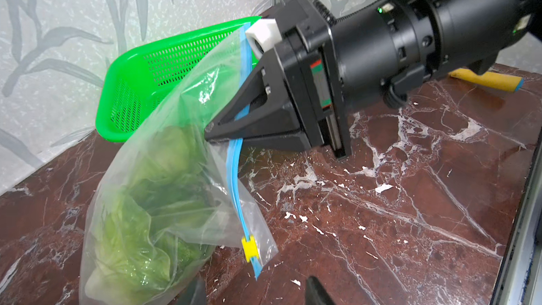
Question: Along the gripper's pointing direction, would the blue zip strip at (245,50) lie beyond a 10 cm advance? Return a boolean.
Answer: true

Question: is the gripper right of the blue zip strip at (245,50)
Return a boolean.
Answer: true

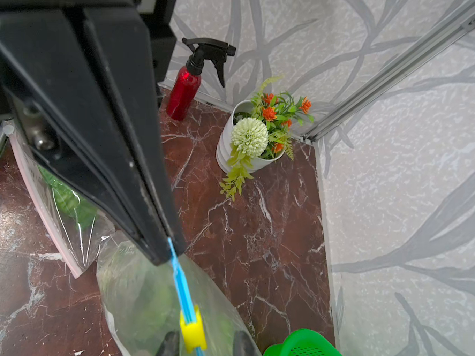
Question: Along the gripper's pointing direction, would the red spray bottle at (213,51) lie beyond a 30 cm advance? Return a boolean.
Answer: true

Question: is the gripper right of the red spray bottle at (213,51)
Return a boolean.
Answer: false

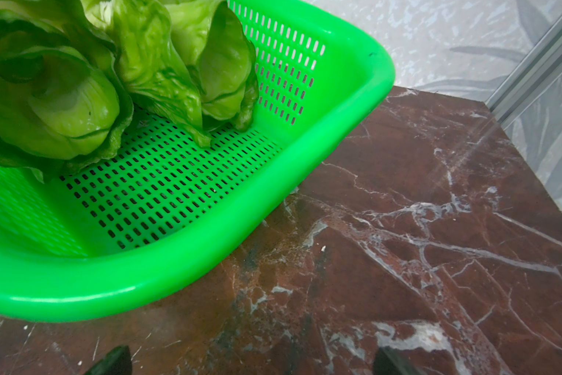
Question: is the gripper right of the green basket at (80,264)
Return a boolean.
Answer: true

